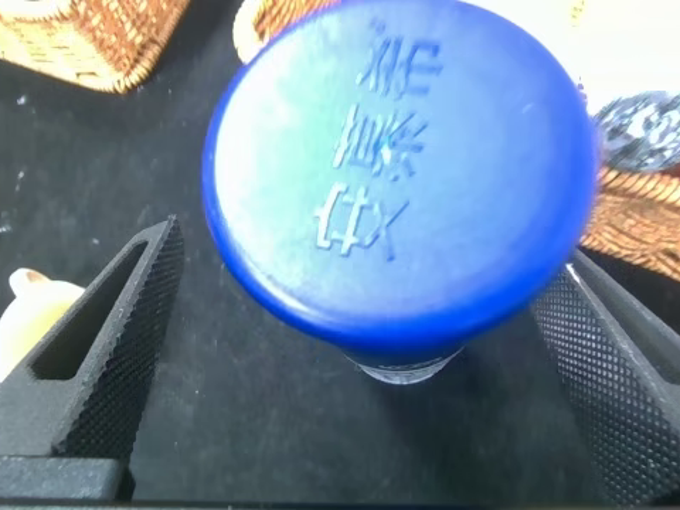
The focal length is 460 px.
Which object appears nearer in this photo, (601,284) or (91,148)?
(601,284)

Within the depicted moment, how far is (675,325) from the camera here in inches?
8.11

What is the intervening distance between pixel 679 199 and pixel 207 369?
0.205 meters

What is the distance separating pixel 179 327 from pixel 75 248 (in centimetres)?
8.3

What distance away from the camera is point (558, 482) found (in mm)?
193

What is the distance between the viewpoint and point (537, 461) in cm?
19.6

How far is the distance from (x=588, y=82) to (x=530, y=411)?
0.133 metres

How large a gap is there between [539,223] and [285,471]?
0.180 m

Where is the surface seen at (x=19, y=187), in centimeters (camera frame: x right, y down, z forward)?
(-19.9, -4.2, 27.3)

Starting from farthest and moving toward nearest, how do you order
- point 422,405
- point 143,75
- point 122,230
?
1. point 143,75
2. point 122,230
3. point 422,405

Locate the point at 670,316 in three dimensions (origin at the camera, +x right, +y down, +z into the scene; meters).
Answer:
(0.144, 0.027, 0.207)

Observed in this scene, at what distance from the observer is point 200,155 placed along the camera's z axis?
26.1 cm

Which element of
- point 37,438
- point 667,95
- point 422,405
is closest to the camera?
point 37,438

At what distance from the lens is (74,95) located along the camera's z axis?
0.942 ft

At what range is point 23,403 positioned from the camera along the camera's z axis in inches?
2.81

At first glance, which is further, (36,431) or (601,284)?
(601,284)

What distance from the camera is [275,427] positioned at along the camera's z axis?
21.4 centimetres

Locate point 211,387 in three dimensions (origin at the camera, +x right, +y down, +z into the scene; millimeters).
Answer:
(-63, 65, 223)

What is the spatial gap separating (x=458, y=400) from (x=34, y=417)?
0.574ft

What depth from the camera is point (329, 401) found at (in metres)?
0.214

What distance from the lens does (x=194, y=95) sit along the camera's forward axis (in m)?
0.273

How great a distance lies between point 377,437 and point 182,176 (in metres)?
0.174

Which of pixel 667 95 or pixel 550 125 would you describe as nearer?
pixel 550 125
